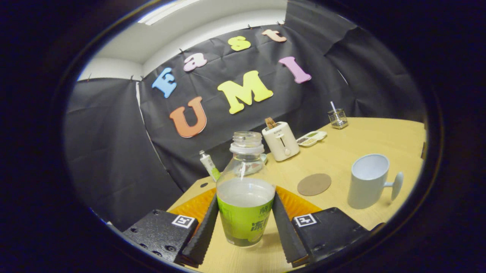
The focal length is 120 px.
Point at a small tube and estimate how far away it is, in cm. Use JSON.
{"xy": [209, 164], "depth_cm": 59.6}
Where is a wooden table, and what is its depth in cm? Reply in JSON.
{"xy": [341, 151], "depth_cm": 33.0}
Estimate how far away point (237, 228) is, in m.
0.092
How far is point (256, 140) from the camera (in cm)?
10.6
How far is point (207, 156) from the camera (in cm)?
60.0
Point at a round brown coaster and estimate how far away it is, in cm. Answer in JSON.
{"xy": [314, 184], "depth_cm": 26.7}
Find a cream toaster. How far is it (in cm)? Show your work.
Pixel: (280, 140)
Edges: (267, 144), (292, 131)
Size in the image = √((292 − 267)² + (144 − 131)²) = 28 px
True size ≈ 12.2 cm
Distance = focal length × true size ÷ size in the image = 120 × 12.2 ÷ 28 = 52.3 cm
